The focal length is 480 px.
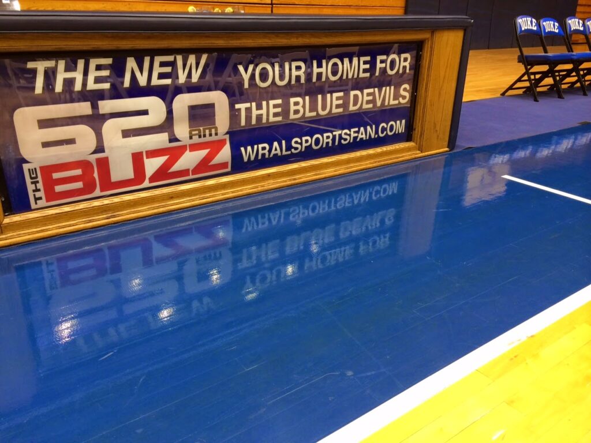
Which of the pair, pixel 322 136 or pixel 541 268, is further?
pixel 322 136

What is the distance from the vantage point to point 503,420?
1.19 m

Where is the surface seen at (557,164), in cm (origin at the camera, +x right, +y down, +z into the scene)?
(169, -37, 310)

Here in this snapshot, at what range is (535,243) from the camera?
205cm

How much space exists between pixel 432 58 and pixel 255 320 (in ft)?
6.82

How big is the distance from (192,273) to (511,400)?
3.71ft

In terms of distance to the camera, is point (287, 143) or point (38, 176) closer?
point (38, 176)

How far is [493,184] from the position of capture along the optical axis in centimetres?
272

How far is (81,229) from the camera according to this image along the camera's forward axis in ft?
6.74

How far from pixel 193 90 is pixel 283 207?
0.69 meters

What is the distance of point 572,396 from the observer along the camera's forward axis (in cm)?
126

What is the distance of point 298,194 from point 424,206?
646 mm

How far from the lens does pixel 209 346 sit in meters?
1.41

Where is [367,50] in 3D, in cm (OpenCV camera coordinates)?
(40, -95, 265)

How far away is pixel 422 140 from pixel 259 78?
4.06ft

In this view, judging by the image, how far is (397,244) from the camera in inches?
79.8

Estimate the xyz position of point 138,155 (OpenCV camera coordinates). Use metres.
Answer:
(-0.69, -0.29, 2.12)

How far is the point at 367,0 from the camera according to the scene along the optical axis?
24.4ft

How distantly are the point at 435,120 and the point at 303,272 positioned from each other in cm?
175

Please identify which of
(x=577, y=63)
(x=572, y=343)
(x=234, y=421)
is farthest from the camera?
(x=577, y=63)

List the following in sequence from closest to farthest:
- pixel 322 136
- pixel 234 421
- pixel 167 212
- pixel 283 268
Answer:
pixel 234 421
pixel 283 268
pixel 167 212
pixel 322 136

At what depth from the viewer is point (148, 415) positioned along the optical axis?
1.18 metres

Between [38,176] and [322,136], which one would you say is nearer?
[38,176]
